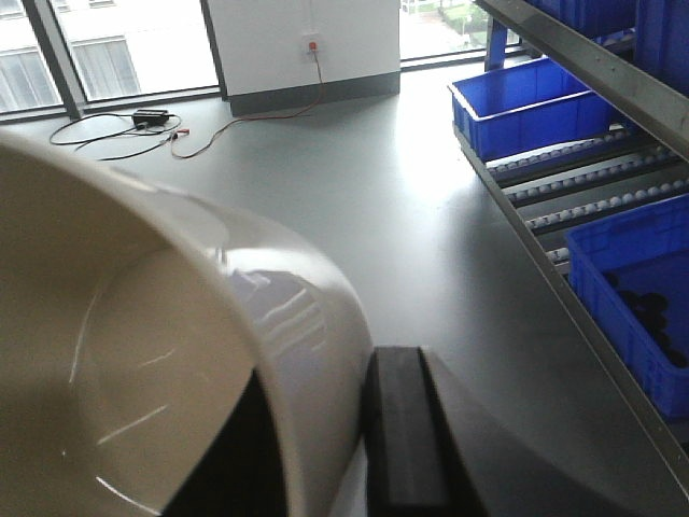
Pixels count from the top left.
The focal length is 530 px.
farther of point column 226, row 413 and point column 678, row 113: point column 678, row 113
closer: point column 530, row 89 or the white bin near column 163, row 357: the white bin near column 163, row 357
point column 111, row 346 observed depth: 16 centimetres
